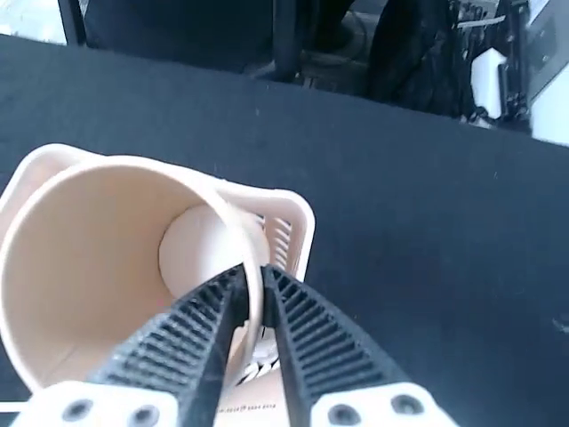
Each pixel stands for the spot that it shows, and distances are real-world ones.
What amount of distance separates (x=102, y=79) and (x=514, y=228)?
0.415 metres

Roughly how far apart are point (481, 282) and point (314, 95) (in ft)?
0.741

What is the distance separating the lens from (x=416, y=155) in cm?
37.4

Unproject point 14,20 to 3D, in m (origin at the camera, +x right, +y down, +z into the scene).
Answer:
(-0.907, -0.643, 1.376)

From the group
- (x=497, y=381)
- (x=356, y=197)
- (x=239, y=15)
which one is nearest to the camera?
(x=497, y=381)

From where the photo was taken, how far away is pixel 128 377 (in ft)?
0.268

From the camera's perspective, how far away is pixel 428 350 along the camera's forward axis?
0.310 m

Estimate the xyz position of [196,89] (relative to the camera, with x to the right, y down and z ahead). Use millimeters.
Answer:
(-84, -119, 406)

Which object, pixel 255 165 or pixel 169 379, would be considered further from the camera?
pixel 255 165

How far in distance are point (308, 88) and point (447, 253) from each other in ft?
0.667

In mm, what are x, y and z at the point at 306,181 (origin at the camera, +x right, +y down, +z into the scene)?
(24, -25, 366)

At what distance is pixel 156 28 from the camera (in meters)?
0.630

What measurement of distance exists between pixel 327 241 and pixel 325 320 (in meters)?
0.246

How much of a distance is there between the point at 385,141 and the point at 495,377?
213 millimetres

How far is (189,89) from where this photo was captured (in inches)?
16.01

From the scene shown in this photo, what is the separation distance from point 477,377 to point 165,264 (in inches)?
9.77

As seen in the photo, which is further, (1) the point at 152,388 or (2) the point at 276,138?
(2) the point at 276,138

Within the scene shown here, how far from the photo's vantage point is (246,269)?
12.0cm

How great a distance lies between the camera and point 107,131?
391 millimetres

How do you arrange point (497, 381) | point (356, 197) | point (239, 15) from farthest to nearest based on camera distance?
point (239, 15)
point (356, 197)
point (497, 381)

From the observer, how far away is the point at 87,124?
0.394 metres

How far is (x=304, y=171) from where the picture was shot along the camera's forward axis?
0.369 metres

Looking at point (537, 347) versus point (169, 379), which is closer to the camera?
point (169, 379)
